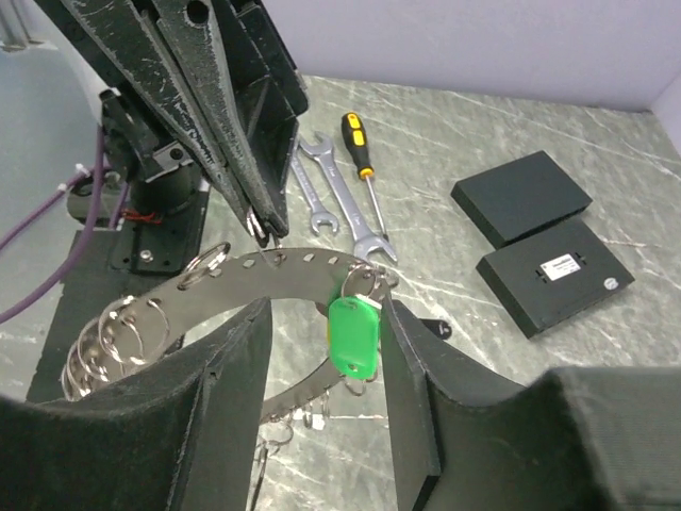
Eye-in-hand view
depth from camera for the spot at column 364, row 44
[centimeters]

About 68.7 centimeters from the camera.

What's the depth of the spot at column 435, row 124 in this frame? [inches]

That's 26.7 inches.

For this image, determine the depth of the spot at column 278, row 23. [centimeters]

Somewhere near 65.6 centimeters.

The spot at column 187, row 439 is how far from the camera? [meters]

It's roughly 0.068 meters from the lens.

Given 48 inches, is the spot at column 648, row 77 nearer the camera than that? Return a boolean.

true

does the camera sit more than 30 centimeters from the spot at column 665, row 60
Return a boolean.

true

